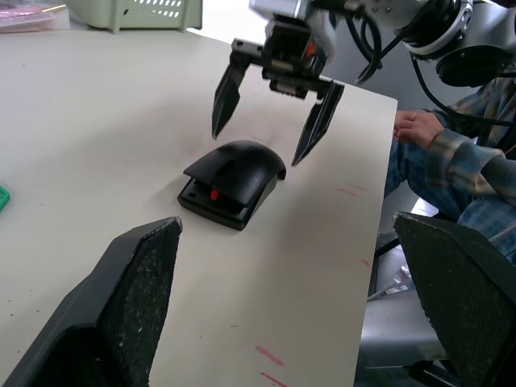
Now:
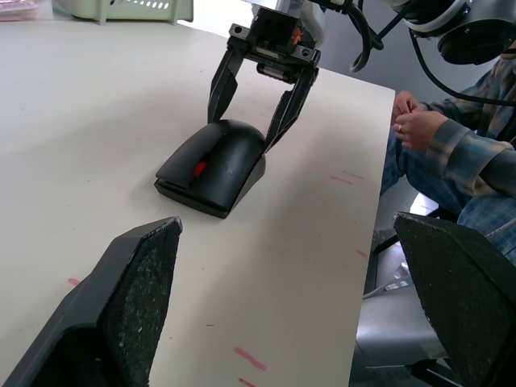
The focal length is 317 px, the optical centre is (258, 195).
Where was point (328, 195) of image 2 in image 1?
[334, 207]
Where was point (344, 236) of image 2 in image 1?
[349, 246]
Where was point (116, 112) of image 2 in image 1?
[136, 125]
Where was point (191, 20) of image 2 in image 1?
[200, 28]
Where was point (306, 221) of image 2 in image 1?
[315, 231]
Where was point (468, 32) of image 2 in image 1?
[464, 56]
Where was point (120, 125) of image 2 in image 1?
[141, 138]
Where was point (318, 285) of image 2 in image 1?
[326, 291]
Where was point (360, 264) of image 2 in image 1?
[364, 273]
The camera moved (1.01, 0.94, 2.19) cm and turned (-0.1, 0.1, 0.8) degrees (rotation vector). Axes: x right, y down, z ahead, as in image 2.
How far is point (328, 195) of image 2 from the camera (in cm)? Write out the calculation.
Match in image 1: (334, 207)
Lens distortion: small
Corrected for the turn = (334, 207) rotated by (0.1, -0.1, -0.8) degrees = (334, 205)
Shift in y = 205 - 195 = 10 px
Pixels from centre = 205 - 195 = 10 px
Depth = (focal length * move down - pixels from centre * move ahead) / shift = (317 * 0.94 - 10 * 2.19) / 10 = (297.98 - 21.9) / 10 = 276.08 / 10 = 27.6 cm
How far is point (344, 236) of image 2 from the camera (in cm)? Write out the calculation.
Match in image 1: (349, 246)
Lens distortion: small
Corrected for the turn = (349, 246) rotated by (0.1, -0.1, -0.8) degrees = (349, 244)
Shift in y = 244 - 236 = 8 px, too small to triangulate
Estimated depth: about 23.3 cm
